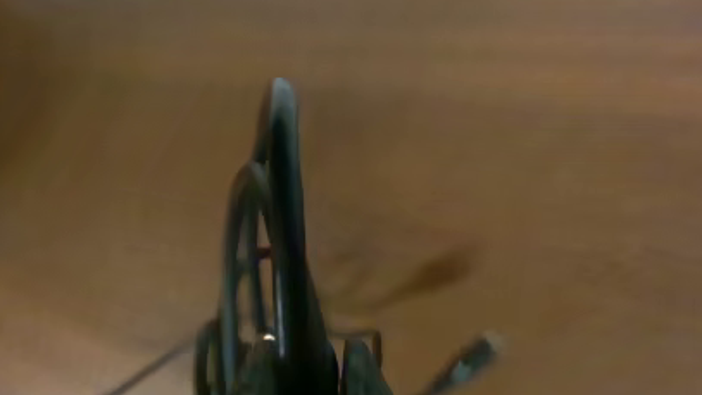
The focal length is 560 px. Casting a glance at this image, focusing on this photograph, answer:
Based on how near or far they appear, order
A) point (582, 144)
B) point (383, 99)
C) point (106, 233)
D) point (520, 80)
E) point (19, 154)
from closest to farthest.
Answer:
point (582, 144)
point (520, 80)
point (383, 99)
point (106, 233)
point (19, 154)

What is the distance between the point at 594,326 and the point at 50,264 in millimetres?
502

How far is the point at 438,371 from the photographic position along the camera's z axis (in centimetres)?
38.4

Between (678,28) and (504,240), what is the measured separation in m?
0.193

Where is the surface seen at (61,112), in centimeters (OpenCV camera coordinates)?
(-34.7, -10.1, 64.2)

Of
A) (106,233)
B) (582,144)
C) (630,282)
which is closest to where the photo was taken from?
(630,282)

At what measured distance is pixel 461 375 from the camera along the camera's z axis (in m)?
0.378

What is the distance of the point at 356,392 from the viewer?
76 mm

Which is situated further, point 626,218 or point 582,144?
point 582,144

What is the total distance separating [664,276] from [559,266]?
5.9cm

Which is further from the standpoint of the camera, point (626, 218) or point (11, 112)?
point (11, 112)

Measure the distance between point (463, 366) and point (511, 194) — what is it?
12.3cm

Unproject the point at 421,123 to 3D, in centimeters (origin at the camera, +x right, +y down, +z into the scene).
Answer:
(5.6, -6.0, 45.2)

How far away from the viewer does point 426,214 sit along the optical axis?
0.424 m

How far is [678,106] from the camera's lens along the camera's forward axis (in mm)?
381

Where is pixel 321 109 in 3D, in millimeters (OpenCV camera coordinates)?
(-27, -79, 494)

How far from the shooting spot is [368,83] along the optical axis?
0.483m

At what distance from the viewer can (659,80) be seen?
39.1 centimetres

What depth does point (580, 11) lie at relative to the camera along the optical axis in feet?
1.412

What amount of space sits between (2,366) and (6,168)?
241mm

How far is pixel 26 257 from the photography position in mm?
581

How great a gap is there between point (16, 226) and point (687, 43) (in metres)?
0.657

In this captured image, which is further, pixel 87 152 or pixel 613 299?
pixel 87 152
